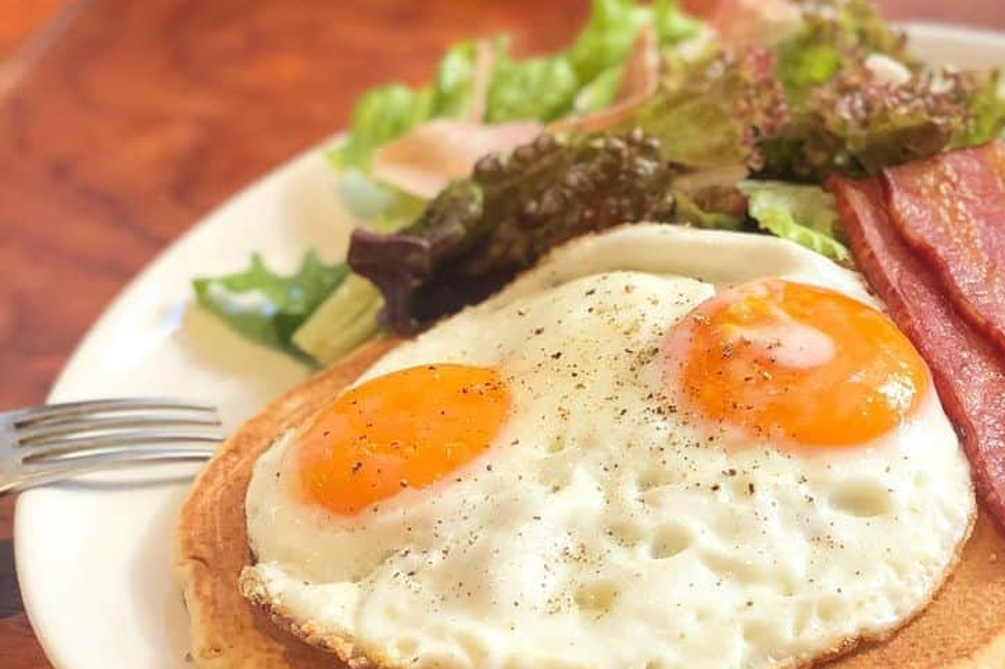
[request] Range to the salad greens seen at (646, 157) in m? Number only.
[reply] 0.662
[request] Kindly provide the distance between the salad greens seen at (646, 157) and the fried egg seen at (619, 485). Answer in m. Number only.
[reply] 0.111
